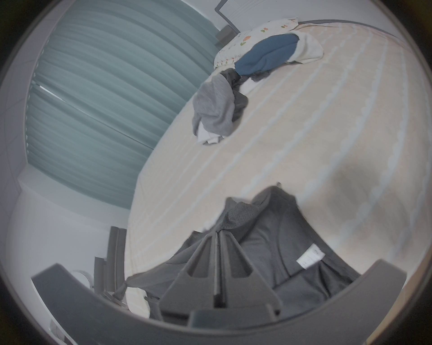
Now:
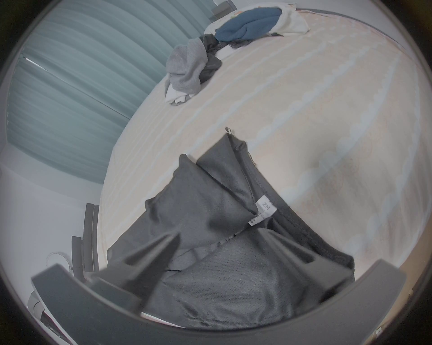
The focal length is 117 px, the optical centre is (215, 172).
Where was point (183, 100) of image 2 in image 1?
[216, 141]
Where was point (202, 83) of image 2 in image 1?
[233, 123]
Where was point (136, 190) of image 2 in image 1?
[176, 229]
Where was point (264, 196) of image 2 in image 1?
[313, 244]
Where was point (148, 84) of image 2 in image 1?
[168, 115]
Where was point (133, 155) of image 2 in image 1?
[166, 190]
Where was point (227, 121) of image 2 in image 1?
[272, 172]
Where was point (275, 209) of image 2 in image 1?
[323, 254]
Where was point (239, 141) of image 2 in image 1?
[289, 196]
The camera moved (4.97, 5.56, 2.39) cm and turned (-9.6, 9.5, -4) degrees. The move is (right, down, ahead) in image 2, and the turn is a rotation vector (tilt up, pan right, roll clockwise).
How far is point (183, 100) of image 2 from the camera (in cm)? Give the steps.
Same point in image 1: (216, 141)
Lens distortion: too large to triangulate
Depth ≈ 29.4 cm
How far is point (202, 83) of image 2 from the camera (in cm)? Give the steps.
Same point in image 1: (233, 123)
Lens distortion: too large to triangulate
Depth ≈ 28.7 cm
